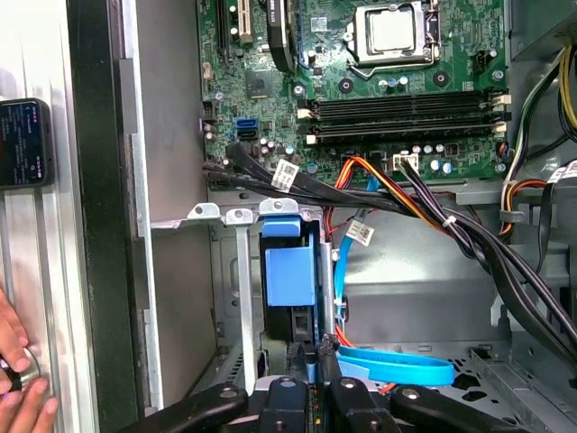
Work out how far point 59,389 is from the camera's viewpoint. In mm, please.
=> about 346 millimetres
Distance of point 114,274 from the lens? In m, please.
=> about 0.149 metres
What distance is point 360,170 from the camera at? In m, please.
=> about 0.291 metres
